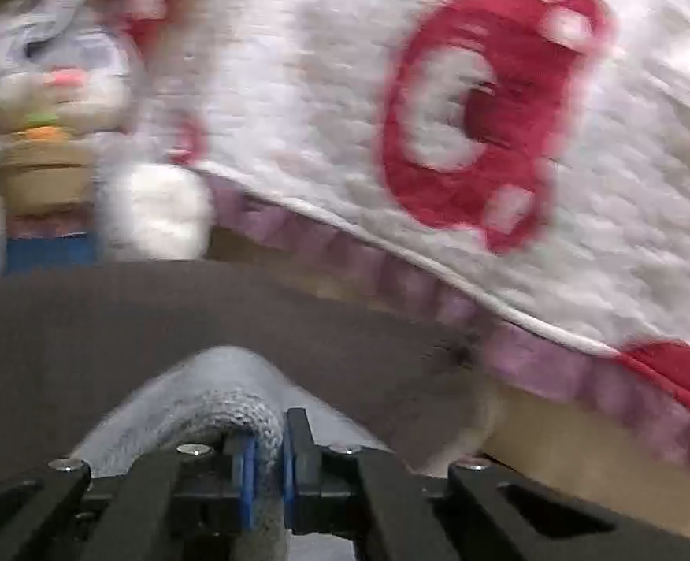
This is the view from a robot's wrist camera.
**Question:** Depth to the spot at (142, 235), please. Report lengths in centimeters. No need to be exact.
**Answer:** Roughly 50 cm.

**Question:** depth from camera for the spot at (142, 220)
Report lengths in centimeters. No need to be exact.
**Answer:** 50 cm.

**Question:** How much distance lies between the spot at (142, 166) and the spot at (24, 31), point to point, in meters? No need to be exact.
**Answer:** Straight line: 0.19 m.

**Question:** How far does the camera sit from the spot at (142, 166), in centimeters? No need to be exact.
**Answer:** Somewhere near 53 cm.

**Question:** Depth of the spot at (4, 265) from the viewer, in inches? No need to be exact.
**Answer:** I'd say 18 in.

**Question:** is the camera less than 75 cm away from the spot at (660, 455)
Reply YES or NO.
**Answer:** YES

